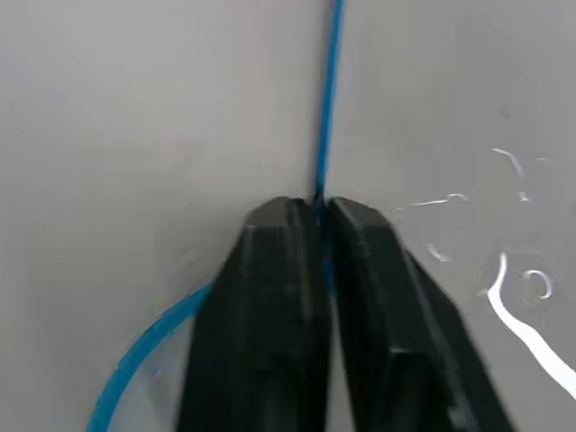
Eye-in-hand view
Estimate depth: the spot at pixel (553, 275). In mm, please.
about 105 mm
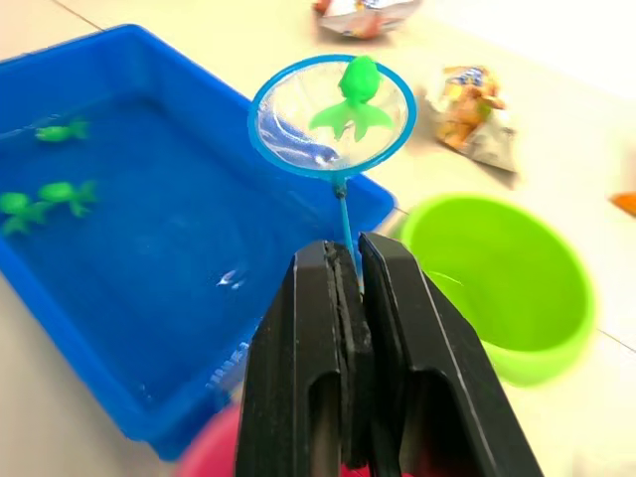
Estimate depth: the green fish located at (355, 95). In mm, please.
about 175 mm
